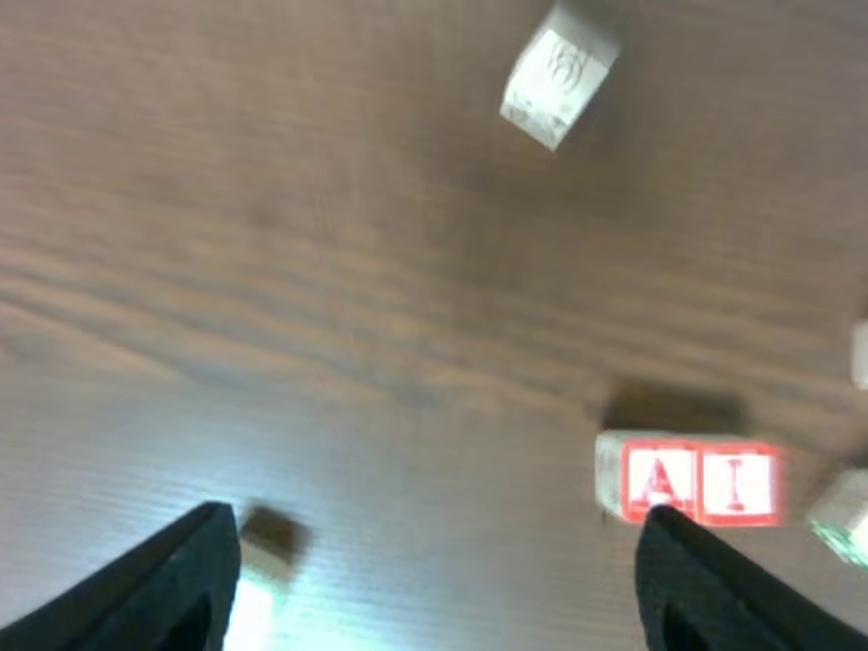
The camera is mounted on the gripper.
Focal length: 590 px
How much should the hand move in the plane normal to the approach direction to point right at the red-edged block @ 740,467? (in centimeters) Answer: right by 11.9 cm; down by 7.6 cm
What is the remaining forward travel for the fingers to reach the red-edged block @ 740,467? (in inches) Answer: 4.2 in
